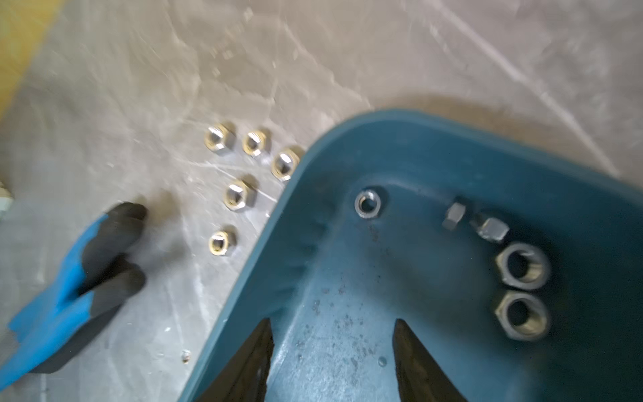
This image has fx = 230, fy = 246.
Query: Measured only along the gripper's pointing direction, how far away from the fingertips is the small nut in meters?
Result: 0.086 metres
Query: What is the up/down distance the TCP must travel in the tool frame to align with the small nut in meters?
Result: 0.012 metres up
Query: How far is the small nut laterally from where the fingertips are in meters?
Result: 0.028 metres to the right
